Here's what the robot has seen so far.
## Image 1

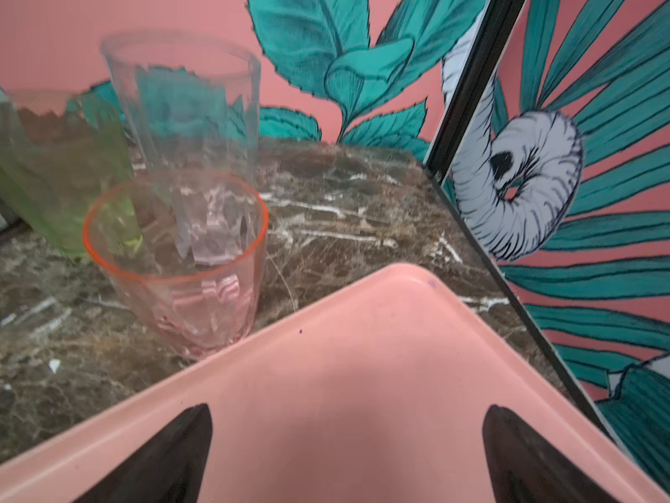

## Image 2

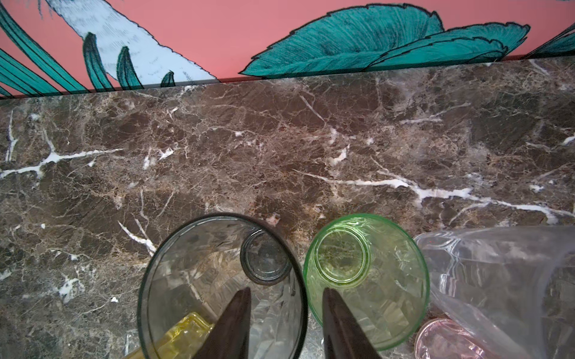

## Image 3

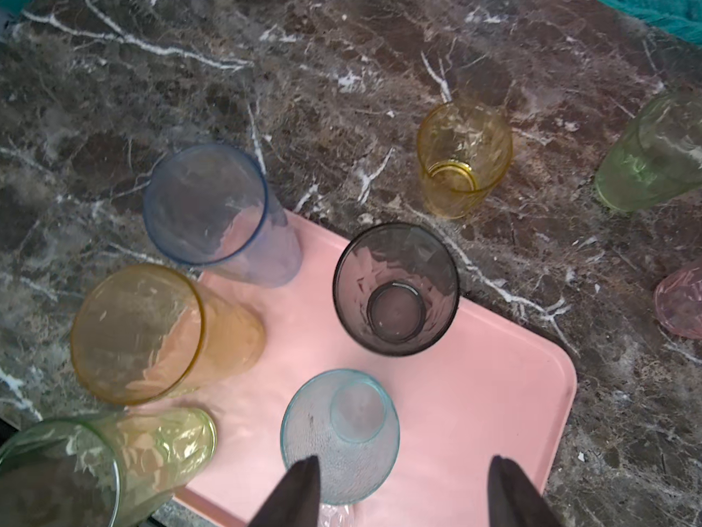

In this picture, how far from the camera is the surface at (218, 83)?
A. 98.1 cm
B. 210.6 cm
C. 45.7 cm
C
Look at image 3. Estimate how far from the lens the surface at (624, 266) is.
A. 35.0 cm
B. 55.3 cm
A
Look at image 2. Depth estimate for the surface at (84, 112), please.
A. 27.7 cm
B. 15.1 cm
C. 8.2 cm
A
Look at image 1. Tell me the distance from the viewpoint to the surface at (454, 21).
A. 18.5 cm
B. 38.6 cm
B
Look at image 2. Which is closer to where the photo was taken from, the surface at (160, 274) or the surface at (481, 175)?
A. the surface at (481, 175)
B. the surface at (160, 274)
B
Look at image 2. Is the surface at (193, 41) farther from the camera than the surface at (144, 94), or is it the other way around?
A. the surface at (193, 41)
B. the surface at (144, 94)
B
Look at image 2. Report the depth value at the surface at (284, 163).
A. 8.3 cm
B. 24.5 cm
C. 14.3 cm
B
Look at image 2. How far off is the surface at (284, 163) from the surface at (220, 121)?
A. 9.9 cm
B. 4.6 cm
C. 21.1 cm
A
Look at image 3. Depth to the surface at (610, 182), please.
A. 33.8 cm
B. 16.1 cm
A
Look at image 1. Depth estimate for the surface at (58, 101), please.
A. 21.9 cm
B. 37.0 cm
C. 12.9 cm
A
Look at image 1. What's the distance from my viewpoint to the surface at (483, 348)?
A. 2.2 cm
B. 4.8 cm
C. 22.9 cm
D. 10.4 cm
C
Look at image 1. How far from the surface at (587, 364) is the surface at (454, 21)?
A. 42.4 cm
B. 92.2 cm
A
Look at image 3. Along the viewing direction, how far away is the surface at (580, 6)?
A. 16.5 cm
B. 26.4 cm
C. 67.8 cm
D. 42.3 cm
D
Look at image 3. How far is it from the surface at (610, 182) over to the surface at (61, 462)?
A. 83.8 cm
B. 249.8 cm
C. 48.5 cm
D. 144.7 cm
C
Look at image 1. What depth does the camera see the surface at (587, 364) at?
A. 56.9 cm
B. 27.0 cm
B
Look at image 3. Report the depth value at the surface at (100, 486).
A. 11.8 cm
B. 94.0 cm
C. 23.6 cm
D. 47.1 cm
C
